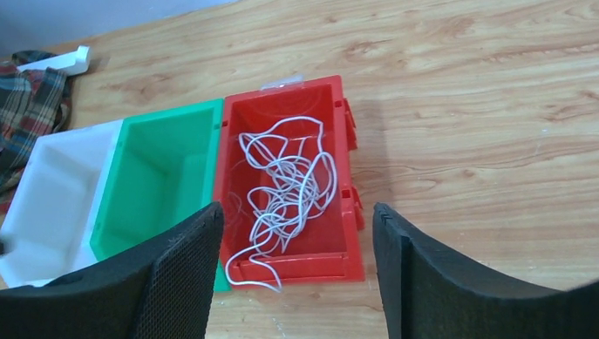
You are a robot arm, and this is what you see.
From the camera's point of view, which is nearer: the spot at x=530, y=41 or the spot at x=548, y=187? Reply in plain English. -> That's the spot at x=548, y=187.
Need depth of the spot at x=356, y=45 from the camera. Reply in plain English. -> 0.464 m, roughly.
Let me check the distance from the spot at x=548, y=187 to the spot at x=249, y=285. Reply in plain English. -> approx 0.275 m
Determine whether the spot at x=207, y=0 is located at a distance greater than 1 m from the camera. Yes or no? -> No.
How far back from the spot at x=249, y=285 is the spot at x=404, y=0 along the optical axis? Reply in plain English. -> Around 0.151 m, I think.
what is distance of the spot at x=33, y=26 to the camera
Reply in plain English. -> About 0.654 m.
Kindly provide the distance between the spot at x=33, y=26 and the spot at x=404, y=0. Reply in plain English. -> Around 0.621 m, point to point.
